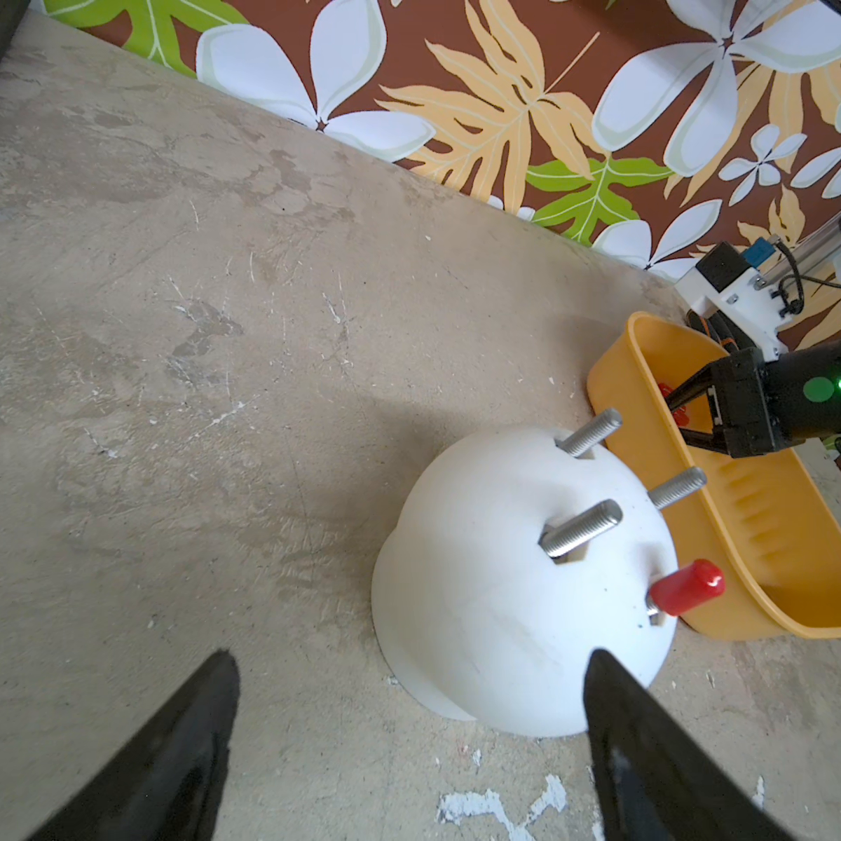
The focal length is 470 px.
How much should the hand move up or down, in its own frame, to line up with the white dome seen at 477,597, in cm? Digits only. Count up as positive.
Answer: -3.5
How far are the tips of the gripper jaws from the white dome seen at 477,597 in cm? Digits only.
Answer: 6.6
